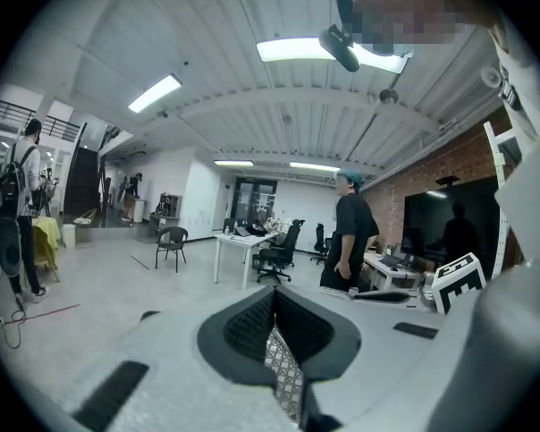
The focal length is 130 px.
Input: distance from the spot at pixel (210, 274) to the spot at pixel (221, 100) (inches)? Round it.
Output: Roughly 115 inches in a straight line.
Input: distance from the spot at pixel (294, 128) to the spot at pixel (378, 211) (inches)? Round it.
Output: Roughly 110 inches in a straight line.
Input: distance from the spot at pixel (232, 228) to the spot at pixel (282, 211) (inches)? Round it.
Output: Roughly 110 inches in a straight line.
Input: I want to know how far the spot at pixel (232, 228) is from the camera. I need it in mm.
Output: Looks like 2266 millimeters.
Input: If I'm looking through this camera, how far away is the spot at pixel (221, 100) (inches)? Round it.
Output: The camera is 67 inches from the spot at pixel (221, 100).
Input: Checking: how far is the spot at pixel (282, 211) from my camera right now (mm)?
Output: Looks like 4801 millimeters.
